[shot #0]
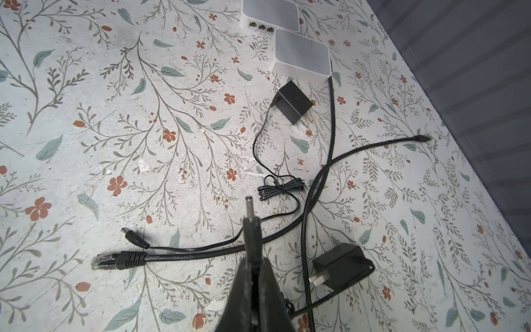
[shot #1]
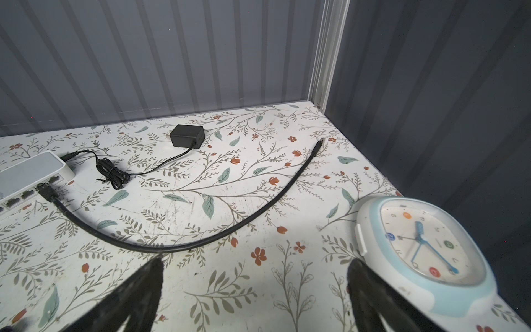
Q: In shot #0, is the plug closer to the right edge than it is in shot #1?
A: yes
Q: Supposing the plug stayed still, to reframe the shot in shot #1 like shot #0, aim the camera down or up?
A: up
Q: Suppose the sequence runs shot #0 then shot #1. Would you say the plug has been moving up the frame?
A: yes
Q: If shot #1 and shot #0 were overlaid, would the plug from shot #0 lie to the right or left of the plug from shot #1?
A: right
